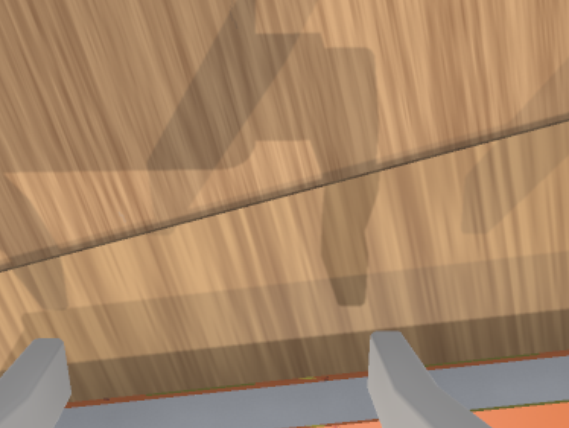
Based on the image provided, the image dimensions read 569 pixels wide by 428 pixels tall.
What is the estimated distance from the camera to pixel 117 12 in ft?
0.39

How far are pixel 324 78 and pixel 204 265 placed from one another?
6.5 centimetres

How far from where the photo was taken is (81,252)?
139 millimetres

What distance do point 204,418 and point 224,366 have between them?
0.02m

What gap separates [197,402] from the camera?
0.509 ft

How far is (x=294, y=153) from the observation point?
0.14 meters

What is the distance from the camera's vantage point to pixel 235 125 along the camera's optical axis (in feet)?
0.43

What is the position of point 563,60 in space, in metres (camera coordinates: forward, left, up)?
(0.131, -0.074, 0.041)

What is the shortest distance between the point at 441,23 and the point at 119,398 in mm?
151

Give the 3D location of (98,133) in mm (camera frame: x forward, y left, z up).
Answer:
(129, 53, 23)

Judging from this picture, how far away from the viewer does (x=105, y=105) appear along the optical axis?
0.415 ft

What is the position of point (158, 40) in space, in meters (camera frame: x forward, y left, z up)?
(0.121, 0.033, 0.046)

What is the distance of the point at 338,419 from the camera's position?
5.68 inches

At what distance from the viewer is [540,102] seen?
0.14 m

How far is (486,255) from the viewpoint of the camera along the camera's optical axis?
0.485 feet

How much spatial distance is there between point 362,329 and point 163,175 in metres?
0.08
